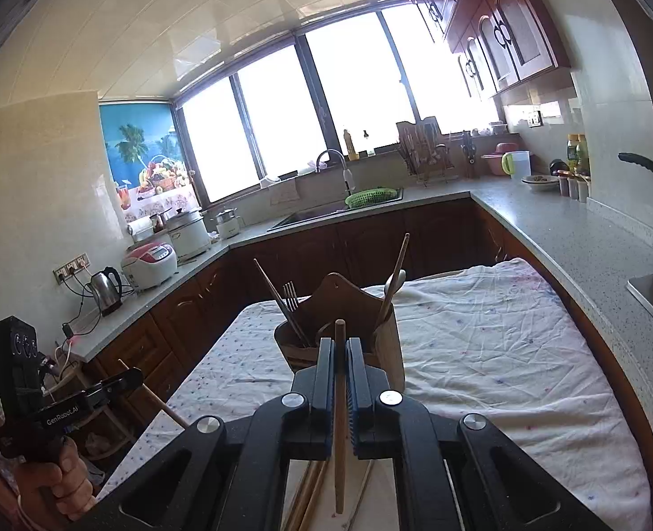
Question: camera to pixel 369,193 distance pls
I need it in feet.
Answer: I'd say 4.7 ft.

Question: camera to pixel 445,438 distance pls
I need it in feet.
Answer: I'd say 0.2 ft.

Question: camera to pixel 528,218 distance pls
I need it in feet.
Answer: I'd say 2.1 ft.

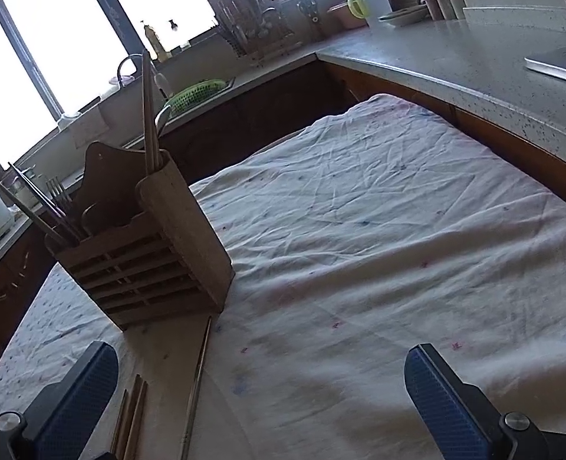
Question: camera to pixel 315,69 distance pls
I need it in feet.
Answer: I'd say 4.1 ft.

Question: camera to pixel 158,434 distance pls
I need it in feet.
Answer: I'd say 0.8 ft.

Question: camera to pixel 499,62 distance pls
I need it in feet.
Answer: I'd say 1.3 ft.

